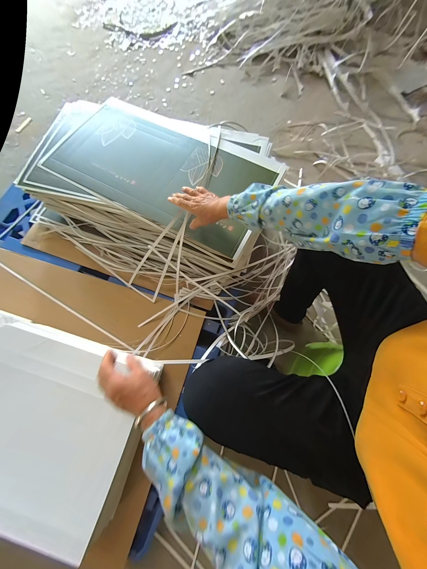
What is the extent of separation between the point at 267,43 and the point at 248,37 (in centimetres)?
12.7

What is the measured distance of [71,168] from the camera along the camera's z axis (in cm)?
62.5

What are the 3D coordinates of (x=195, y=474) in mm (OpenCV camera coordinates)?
(-24, 259, 275)

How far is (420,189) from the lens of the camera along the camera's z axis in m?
0.229

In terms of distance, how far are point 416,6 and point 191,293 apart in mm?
2291

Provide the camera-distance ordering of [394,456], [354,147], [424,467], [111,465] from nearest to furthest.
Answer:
[424,467] < [394,456] < [111,465] < [354,147]

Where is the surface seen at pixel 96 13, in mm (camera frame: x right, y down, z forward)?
(-844, -1953, 1457)

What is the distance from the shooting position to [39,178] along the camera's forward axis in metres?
0.609

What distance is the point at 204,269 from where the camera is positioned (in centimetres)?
66.8

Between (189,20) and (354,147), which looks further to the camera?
(189,20)

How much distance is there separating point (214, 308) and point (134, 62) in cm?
167.4

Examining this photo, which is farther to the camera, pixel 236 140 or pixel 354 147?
pixel 354 147

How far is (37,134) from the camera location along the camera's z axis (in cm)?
110.3

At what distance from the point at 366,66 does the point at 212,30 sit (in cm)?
100.7

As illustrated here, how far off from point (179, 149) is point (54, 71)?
1384mm

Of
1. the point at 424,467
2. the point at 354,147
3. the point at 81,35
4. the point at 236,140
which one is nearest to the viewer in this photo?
the point at 424,467

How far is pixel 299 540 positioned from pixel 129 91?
1.857 meters

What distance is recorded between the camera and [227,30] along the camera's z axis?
1321mm

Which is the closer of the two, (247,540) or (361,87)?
(247,540)

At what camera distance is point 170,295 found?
68.3cm

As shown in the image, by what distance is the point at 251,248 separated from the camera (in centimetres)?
64.1

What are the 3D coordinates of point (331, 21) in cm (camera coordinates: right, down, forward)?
(75.1, -167.9, 129.0)

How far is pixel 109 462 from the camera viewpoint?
54.6 centimetres
